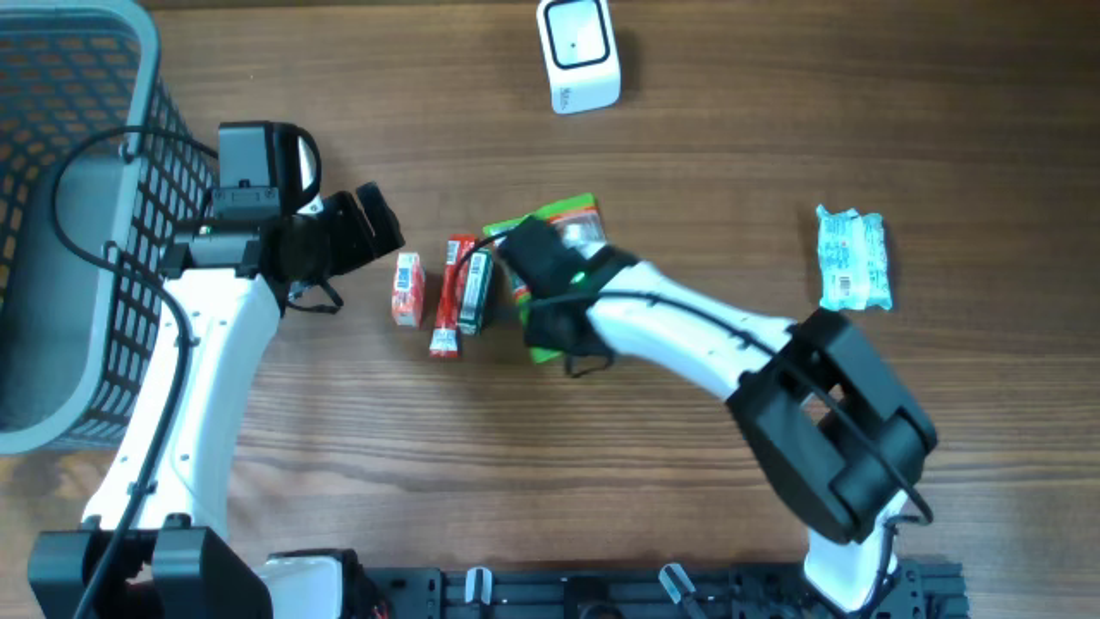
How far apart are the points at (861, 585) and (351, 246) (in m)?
0.515
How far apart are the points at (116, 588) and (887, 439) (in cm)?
46.9
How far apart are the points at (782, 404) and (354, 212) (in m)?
0.421
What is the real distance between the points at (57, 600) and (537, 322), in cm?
50.5
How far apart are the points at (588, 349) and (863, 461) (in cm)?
38.1
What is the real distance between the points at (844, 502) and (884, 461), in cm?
3.6
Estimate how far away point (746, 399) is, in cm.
46.8
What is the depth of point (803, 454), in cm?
46.6
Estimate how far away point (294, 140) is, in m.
0.619
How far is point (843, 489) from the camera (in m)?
0.474
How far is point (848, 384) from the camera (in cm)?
52.1
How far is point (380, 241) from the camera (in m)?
0.728
